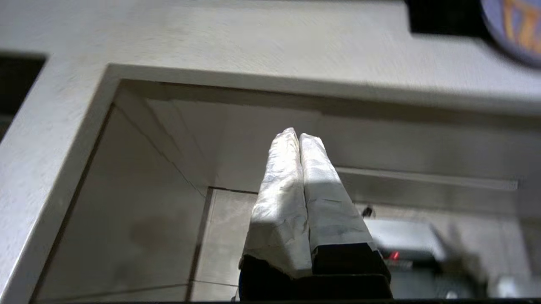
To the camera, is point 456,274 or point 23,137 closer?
point 23,137

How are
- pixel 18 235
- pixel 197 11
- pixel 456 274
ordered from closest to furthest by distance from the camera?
pixel 18 235, pixel 197 11, pixel 456 274

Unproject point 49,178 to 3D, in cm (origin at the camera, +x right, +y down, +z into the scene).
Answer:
(-29.3, 3.6, 37.0)

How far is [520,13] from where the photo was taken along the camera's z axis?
0.42 meters

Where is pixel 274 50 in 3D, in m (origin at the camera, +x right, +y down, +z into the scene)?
(0.008, -0.157, 0.434)

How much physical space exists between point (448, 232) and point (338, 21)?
0.99m

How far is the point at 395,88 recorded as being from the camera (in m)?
0.40

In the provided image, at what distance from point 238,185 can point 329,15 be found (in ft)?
2.43

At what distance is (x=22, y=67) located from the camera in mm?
465

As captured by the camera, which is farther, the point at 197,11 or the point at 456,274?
the point at 456,274

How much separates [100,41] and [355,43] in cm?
41.3

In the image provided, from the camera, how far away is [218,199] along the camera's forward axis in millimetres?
1155

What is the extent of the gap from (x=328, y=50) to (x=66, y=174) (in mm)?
416

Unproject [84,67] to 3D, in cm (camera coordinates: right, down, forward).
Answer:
(-29.2, -13.3, 44.0)

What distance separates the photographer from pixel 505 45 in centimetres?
40.5

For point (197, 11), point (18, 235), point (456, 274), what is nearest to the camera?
point (18, 235)

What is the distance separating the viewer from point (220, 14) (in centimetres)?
46.9

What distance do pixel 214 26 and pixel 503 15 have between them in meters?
0.45

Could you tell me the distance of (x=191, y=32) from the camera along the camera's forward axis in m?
0.46

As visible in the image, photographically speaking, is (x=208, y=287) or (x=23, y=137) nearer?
(x=23, y=137)

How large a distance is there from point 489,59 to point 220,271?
1033mm

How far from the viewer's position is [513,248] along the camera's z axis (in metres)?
1.03

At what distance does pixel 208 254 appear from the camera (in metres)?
1.09
